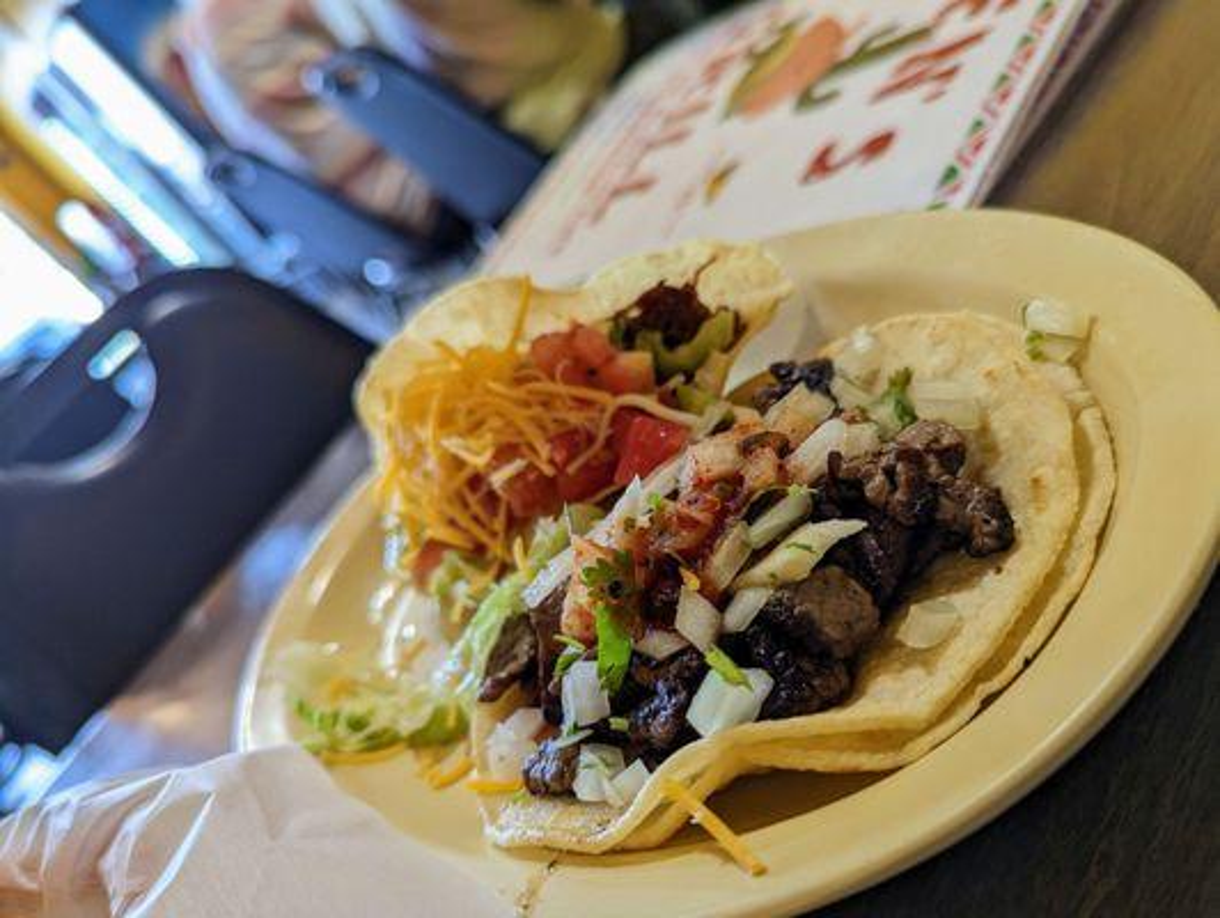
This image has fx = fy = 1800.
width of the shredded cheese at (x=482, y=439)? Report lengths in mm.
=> 50 mm
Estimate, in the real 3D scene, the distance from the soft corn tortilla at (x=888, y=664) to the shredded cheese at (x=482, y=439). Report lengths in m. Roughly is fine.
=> 0.15 m
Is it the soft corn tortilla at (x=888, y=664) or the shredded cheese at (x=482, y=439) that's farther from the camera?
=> the shredded cheese
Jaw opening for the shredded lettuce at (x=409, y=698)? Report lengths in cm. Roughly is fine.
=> 4 cm
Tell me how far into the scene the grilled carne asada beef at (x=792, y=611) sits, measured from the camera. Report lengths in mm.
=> 359 mm
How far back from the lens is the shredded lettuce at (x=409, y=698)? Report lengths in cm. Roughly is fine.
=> 46 cm
